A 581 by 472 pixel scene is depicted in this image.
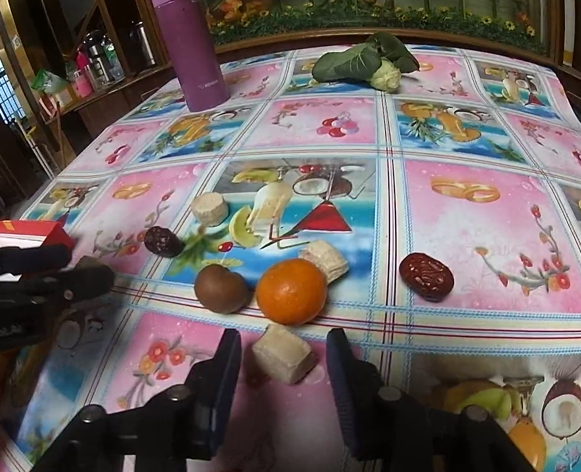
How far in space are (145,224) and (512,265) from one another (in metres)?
0.26

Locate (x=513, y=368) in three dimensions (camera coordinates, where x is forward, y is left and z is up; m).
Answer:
(0.097, -0.103, -0.057)

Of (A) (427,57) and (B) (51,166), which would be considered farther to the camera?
(B) (51,166)

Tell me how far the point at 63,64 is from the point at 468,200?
2.33 meters

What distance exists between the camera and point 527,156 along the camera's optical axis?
20.5cm

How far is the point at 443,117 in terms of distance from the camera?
26.8cm

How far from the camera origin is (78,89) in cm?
127.7

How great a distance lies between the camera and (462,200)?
0.18 m

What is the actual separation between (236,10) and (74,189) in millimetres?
1136

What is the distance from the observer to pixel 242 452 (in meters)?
0.10

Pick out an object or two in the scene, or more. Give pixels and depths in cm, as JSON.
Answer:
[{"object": "pale beige cut banana chunk", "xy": [284, 354], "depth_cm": 11.0}, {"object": "round orange tangerine", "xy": [291, 290], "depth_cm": 12.0}, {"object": "desk", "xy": [454, 332], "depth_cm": 11.7}]

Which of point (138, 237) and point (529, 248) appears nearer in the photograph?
point (529, 248)

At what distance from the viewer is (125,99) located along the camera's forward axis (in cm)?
119.4

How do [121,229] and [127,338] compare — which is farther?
[121,229]

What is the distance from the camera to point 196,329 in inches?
5.59

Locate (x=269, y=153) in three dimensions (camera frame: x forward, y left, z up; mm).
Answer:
(253, 18, 72)

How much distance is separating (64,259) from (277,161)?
0.18m

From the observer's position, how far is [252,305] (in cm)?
14.7
